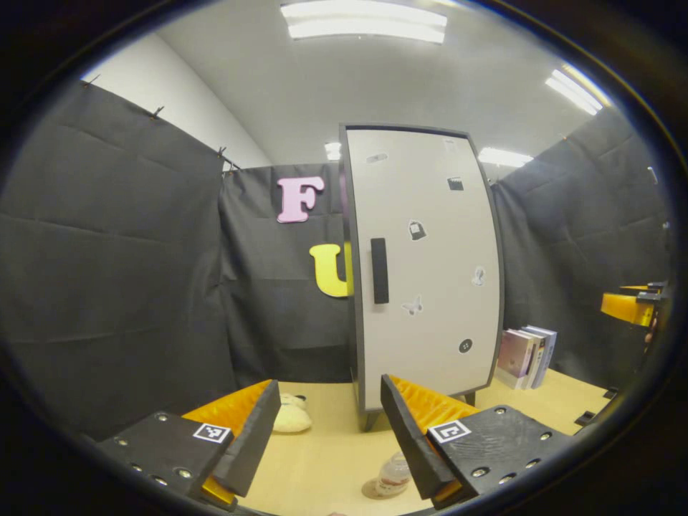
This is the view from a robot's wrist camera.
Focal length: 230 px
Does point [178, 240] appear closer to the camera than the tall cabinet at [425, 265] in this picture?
no
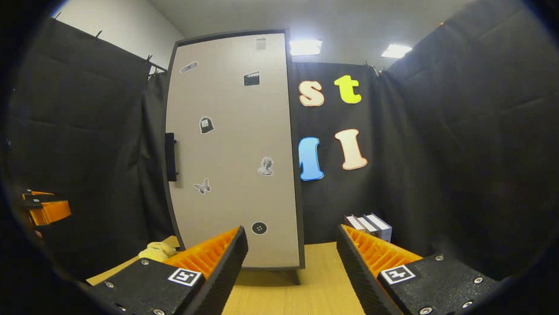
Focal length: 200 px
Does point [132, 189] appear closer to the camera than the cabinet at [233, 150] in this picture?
no
